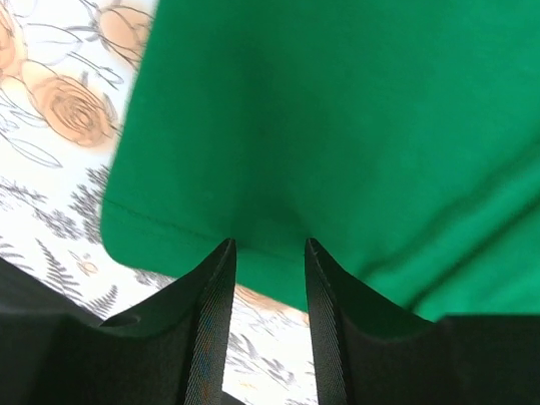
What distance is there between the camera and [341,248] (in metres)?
0.156

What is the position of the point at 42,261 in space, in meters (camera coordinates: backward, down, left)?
(-0.200, 0.030, 0.116)

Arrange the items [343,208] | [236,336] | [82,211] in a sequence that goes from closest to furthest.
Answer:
[343,208], [82,211], [236,336]

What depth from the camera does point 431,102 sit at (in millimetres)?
112

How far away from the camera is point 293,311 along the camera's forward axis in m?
0.192

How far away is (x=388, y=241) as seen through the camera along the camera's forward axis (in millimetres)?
149

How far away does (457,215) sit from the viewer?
0.134 metres

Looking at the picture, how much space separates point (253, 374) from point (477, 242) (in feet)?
0.525

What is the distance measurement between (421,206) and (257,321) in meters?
0.107

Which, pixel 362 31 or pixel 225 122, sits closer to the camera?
pixel 362 31

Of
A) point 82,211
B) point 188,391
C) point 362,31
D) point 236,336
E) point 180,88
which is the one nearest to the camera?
point 188,391

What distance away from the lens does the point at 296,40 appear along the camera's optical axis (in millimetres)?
106

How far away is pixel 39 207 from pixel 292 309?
124mm

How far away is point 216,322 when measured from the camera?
9.8cm

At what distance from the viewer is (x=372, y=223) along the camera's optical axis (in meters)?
0.145

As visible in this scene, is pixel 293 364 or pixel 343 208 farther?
pixel 293 364

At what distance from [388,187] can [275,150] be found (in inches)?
1.60

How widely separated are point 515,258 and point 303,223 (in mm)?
78

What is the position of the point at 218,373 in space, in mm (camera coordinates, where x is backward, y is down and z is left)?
(-105, 45, 13)

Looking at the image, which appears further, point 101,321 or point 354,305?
point 101,321

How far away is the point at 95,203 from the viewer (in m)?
0.166

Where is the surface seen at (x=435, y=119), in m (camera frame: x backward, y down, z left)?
(-0.115, -0.024, -0.049)

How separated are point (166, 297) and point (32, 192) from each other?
113mm
